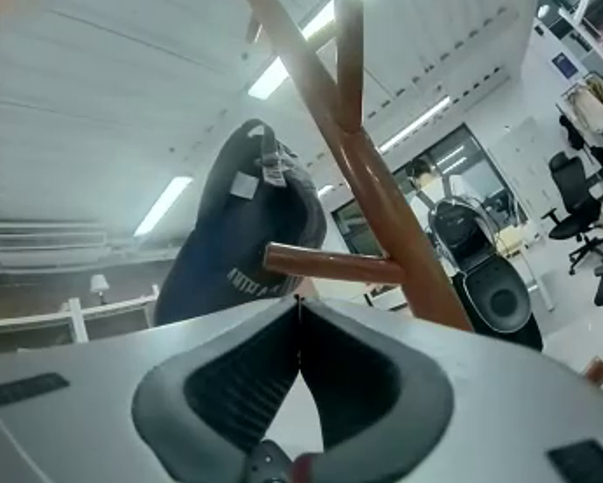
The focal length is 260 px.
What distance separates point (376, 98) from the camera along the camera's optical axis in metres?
2.754

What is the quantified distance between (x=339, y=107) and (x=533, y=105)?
528.1 cm

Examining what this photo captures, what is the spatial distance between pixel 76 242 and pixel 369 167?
139.15 inches

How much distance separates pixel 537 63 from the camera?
2.847 m

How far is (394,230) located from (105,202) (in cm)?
325.2

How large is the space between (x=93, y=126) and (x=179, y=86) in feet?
2.451

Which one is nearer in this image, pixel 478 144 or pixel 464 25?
pixel 464 25

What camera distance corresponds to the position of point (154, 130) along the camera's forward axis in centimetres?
186.8

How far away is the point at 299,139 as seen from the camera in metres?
2.966

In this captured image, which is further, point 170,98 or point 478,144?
point 478,144

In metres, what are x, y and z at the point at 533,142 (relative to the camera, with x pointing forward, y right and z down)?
(3.095, 3.645, -1.297)

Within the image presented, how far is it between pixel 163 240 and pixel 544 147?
6.105m

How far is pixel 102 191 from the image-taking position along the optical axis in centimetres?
232.4

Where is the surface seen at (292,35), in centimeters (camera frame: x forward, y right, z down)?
(18.8, -0.8, -18.2)

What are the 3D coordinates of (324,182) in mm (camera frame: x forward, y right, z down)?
(4751, 423, -1062)

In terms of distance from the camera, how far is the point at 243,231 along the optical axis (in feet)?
0.942

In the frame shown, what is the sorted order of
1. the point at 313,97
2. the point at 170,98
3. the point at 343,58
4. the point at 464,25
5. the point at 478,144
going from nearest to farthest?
the point at 343,58, the point at 313,97, the point at 170,98, the point at 464,25, the point at 478,144

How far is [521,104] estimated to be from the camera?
10.759ft

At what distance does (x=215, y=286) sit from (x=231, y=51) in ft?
5.906

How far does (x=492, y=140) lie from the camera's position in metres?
3.788

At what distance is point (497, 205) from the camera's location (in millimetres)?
4145

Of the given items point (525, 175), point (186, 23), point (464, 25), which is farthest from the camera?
point (525, 175)

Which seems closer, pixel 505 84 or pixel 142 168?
pixel 142 168
